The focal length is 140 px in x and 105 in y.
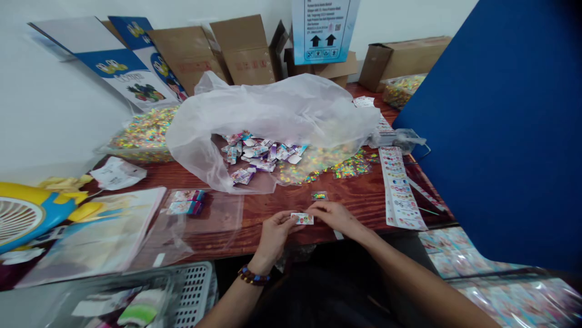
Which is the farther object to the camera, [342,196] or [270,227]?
[342,196]

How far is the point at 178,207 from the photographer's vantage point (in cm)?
38.8

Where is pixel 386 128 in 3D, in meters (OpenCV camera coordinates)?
(0.351, -0.172, 0.541)

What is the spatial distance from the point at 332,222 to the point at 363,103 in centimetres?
71.5

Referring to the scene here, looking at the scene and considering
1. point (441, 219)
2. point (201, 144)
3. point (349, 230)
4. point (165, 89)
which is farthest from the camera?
point (165, 89)

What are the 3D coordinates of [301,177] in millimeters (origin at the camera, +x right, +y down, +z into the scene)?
(23, 64, 472)

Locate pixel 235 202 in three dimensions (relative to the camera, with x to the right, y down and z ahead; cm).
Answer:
(-17.9, 15.9, 43.8)

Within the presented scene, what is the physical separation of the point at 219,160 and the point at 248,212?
0.709ft

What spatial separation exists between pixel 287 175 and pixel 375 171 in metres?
0.30

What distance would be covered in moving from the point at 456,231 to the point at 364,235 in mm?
349

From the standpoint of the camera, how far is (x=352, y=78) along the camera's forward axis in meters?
1.05

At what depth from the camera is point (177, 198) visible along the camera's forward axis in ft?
1.32

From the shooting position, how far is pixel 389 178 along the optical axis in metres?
0.45

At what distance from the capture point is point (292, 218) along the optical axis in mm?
338

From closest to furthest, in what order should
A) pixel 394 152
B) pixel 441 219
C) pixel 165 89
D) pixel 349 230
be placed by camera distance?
pixel 349 230, pixel 441 219, pixel 394 152, pixel 165 89

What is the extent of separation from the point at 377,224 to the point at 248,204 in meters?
0.36

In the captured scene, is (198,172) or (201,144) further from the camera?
(198,172)

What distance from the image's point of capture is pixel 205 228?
389 mm

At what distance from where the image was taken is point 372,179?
0.47 meters

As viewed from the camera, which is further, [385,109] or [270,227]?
[385,109]

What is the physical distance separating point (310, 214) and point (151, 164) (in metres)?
0.69

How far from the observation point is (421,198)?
410mm

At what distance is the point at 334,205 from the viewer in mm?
319
